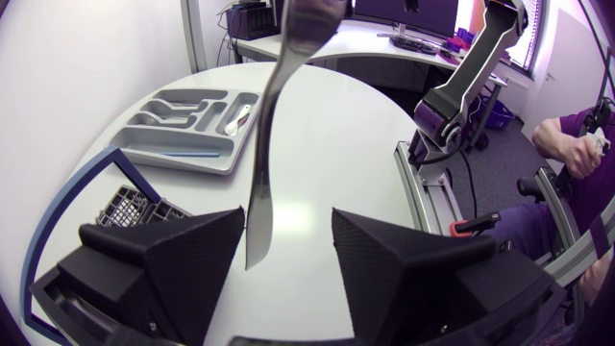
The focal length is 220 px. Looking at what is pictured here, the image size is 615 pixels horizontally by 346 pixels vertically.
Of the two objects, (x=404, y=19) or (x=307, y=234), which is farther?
(x=404, y=19)

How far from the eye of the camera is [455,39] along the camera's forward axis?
1.40m

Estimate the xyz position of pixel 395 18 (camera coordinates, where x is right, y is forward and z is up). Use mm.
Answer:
(727, 1276, 1035)

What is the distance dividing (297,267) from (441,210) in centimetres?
24.4

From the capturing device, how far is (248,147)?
455mm

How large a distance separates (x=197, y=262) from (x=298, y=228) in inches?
10.67

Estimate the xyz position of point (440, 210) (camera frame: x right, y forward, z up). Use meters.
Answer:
(0.230, 0.291, -0.088)

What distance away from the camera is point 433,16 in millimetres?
1199

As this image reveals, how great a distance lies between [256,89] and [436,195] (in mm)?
571

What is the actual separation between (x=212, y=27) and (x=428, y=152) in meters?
1.43

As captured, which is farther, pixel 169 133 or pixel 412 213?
pixel 169 133

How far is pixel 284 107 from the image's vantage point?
572 millimetres

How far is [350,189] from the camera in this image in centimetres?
37.6

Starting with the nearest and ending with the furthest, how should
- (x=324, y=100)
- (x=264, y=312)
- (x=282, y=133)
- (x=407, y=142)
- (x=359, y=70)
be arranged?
(x=264, y=312), (x=407, y=142), (x=282, y=133), (x=324, y=100), (x=359, y=70)

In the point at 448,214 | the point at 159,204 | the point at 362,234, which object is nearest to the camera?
the point at 362,234

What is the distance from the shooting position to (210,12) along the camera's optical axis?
111.6 cm

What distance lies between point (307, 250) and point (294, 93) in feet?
1.53

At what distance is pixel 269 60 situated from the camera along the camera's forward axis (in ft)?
3.35

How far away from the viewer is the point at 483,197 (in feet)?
3.87

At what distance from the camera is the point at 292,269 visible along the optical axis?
0.27 metres

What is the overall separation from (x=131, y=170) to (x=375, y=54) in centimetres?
118.9

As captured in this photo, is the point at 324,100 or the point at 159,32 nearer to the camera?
the point at 324,100

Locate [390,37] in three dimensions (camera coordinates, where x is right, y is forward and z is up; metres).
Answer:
(0.661, 1.296, 0.853)
